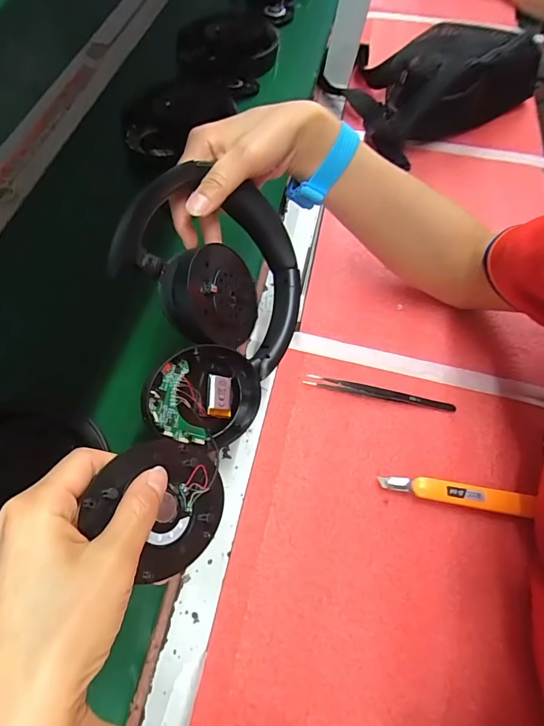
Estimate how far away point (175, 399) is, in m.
0.249
